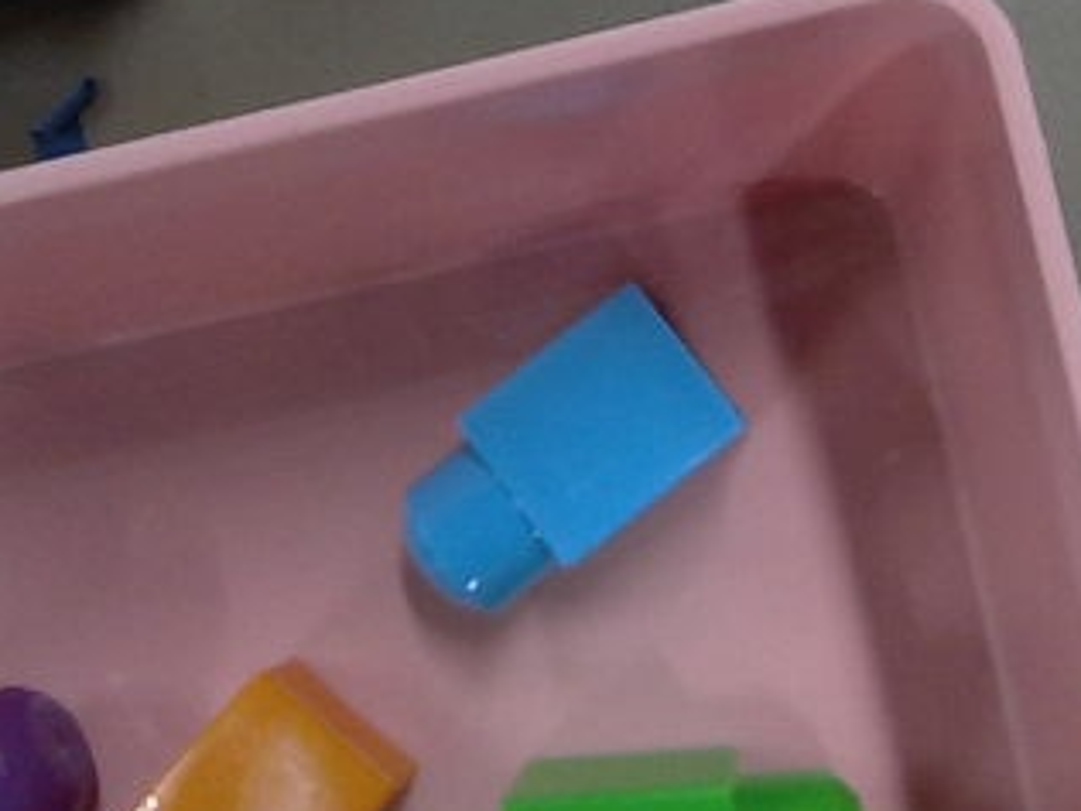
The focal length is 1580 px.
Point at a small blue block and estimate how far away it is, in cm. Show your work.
Location: (610, 415)
Opposite edges: (421, 568), (688, 354)
Size in the image = sqrt((688 - 421)**2 + (568 - 354)**2) = 342 px
True size ~ 5.8 cm
Distance = focal length * true size / size in the image = 1580 * 5.8 / 342 = 26.8 cm
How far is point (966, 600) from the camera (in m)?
0.284
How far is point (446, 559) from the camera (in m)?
0.265
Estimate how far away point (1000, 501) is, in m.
0.256
